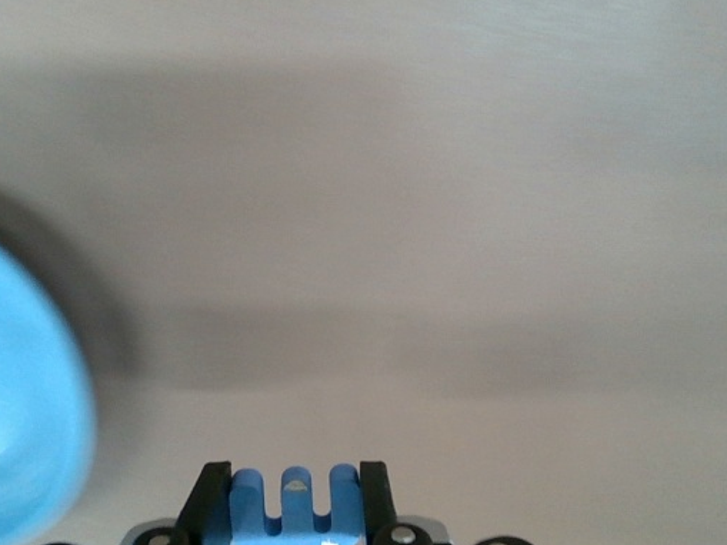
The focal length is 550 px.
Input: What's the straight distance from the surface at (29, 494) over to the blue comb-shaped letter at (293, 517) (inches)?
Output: Around 7.4 in
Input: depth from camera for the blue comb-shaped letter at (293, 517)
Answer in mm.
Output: Around 143 mm
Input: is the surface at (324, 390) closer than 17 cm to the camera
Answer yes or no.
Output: No
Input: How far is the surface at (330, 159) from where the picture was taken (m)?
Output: Around 0.217 m
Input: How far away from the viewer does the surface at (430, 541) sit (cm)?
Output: Around 11.3 cm
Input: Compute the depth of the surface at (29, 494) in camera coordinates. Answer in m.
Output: Around 0.254 m
